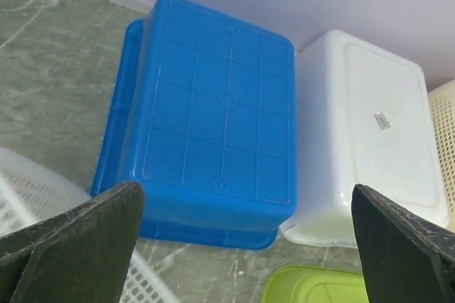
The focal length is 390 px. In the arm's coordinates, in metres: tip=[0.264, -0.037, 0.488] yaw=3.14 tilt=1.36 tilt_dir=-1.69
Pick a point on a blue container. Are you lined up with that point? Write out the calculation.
Blue container: at (200, 128)
Going straight down, the gripper lands at: (98, 294)
Gap right in the image ≈ 0.081 m
Gap up in the image ≈ 0.217 m
Image right, in the arm's axes = (cos(yaw), sin(yaw)) = (cos(3.14), sin(3.14)) = (-1.000, 0.002)
Image up, in the arm's axes = (-sin(yaw), cos(yaw)) = (-0.002, -1.000)
Move = gap right · image right + gap up · image up = 0.081 · (-1.000, 0.002) + 0.217 · (-0.002, -1.000) = (-0.081, -0.217) m
Target = tip + move = (0.264, -0.037) + (-0.081, -0.217) = (0.183, -0.254) m
Length of the move = √((-0.081)² + (-0.217)²) = 0.232 m
Lined up (within 0.02 m)? 0.232 ≥ 0.02, so no
